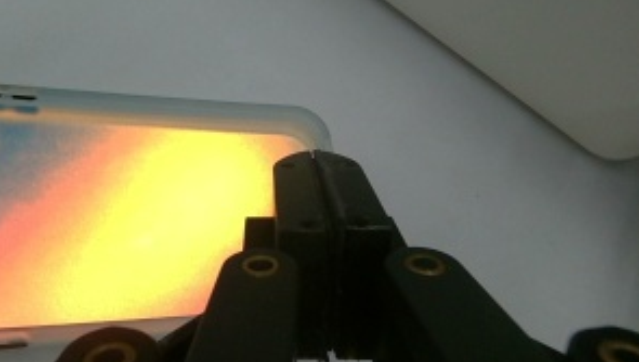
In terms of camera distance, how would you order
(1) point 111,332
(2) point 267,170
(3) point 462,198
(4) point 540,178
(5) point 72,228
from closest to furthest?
(1) point 111,332 < (5) point 72,228 < (2) point 267,170 < (3) point 462,198 < (4) point 540,178

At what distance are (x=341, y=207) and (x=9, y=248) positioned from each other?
0.10 meters

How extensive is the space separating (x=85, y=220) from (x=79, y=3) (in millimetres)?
87

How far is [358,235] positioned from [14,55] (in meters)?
0.14

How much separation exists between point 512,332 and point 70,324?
0.11 m

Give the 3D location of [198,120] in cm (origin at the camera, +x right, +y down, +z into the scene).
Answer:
(-4.2, -2.1, 16.0)

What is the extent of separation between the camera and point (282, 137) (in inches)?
6.70

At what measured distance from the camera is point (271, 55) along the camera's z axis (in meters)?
0.19

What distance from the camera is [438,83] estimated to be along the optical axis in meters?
0.22

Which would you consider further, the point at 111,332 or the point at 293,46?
the point at 293,46

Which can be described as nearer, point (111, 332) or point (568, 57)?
point (111, 332)

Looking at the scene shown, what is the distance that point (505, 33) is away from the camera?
0.678ft

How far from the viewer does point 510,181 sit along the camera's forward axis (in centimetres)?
20.3

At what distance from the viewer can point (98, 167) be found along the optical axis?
13.9cm

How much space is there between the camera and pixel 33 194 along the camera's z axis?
12.7cm

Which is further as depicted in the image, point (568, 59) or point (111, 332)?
point (568, 59)

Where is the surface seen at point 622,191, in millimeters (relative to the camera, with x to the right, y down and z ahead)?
(134, 5, 226)

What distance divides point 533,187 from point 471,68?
0.206ft

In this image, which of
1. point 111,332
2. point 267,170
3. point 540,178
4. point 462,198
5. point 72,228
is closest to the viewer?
point 111,332

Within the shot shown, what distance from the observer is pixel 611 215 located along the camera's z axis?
0.22 m

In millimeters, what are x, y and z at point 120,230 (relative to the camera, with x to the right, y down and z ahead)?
(-59, 15, 132)

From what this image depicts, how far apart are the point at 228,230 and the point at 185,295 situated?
2.5cm

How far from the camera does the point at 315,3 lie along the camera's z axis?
21.2 centimetres
